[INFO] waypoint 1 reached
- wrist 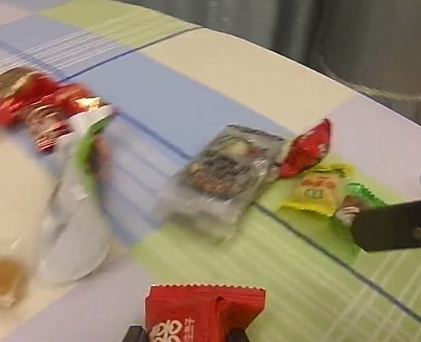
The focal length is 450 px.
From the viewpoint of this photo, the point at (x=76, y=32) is 424 mm away.
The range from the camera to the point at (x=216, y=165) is 237 mm.
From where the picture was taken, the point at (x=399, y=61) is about 1190 mm away.
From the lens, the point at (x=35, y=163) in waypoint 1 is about 263 mm away.
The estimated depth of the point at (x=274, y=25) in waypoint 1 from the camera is 1184 mm.
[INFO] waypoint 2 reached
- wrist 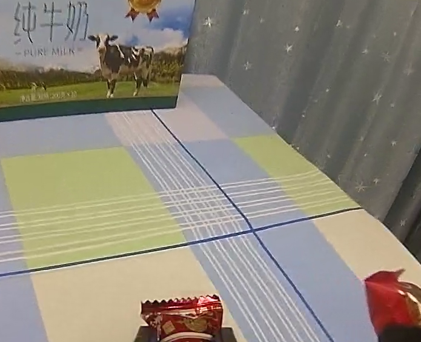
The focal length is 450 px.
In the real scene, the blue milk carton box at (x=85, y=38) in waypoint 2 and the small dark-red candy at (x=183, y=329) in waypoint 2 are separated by 463 mm, point to point.
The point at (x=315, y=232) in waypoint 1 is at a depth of 233 mm.
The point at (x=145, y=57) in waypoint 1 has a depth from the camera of 382 mm.
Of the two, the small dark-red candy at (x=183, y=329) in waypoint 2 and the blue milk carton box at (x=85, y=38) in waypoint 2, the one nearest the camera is the small dark-red candy.
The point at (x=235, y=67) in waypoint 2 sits 916 mm from the camera.
